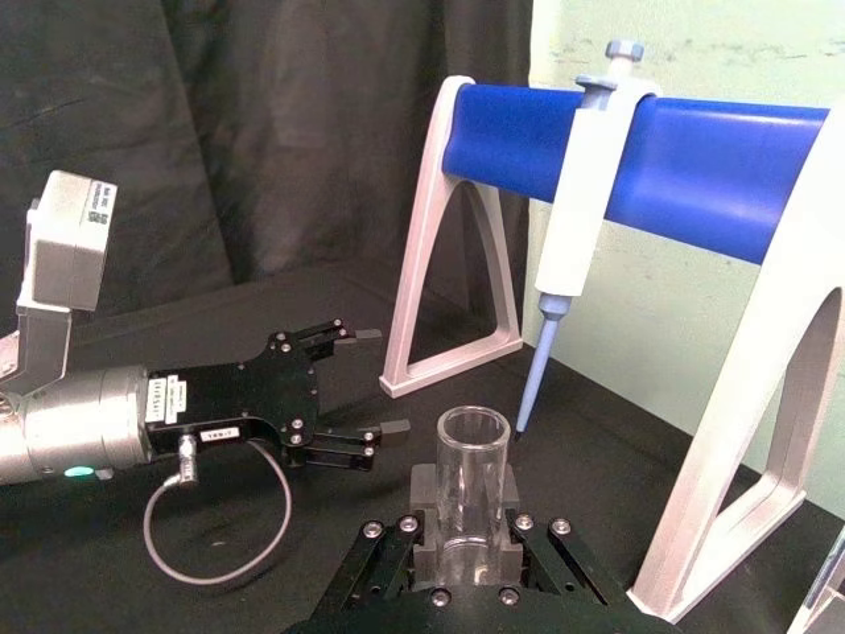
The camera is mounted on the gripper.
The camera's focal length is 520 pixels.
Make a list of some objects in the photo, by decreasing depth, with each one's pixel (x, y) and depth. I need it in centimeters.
- white and blue pipette: [601, 124]; 26.9 cm
- blue pipette stand: [763, 185]; 23.6 cm

